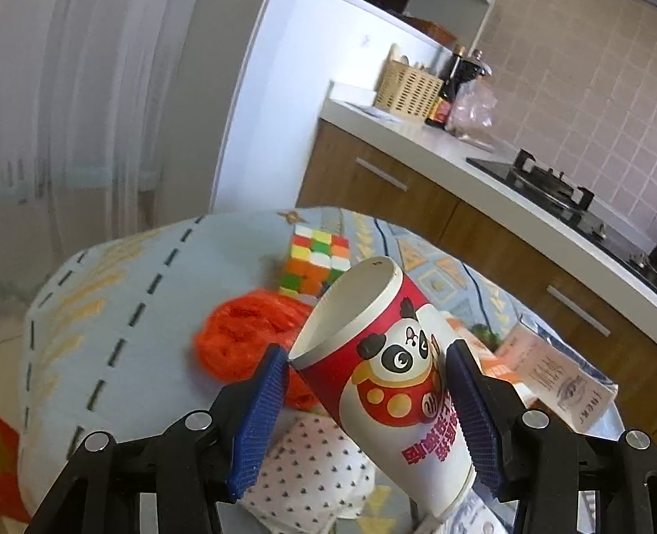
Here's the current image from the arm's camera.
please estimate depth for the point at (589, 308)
approx. 49.5 centimeters

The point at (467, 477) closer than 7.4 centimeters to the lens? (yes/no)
no

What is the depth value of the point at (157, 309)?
approx. 27.8 centimeters

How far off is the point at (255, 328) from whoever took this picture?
approx. 23.0 centimeters

